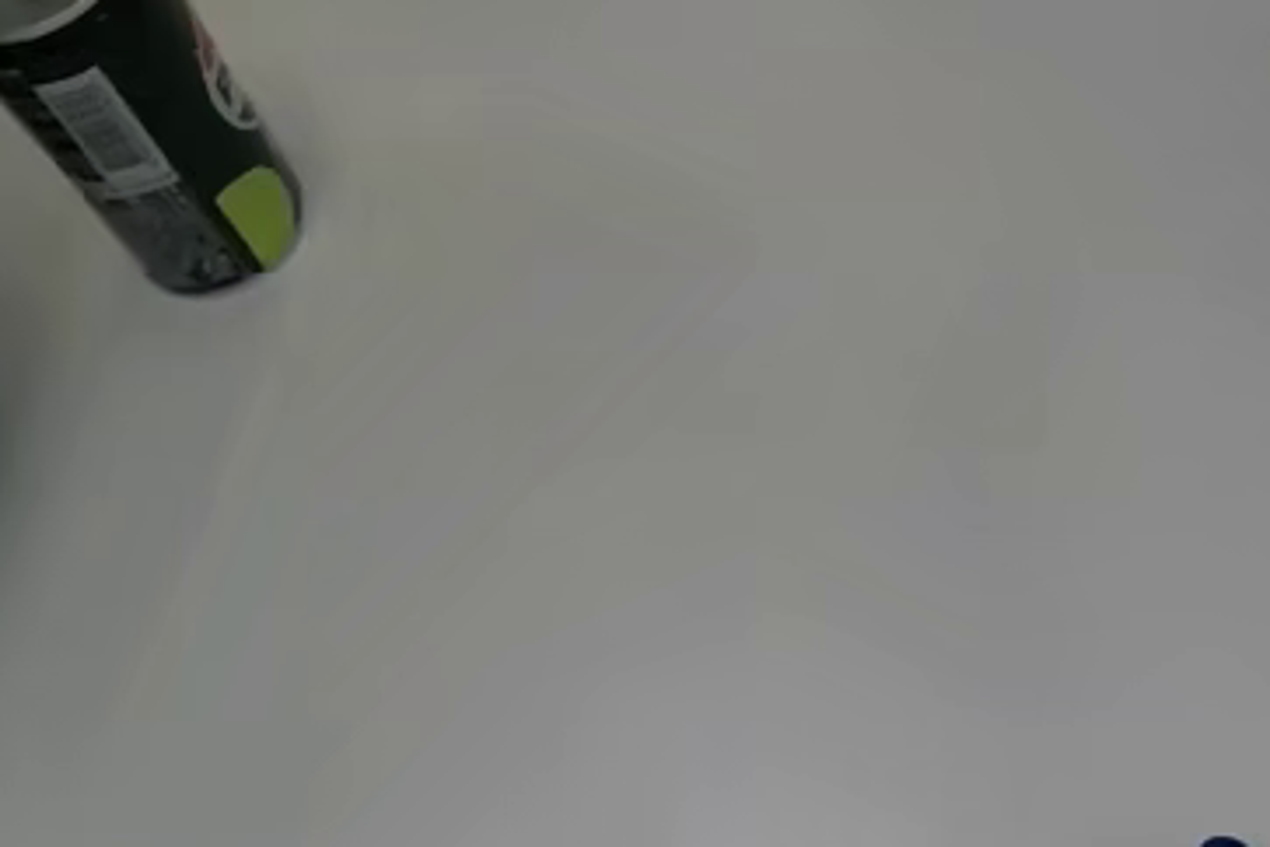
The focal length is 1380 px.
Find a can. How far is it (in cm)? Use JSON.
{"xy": [117, 85], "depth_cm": 31.7}
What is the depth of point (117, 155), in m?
0.333
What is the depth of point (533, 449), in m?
0.353
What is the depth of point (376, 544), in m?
0.348
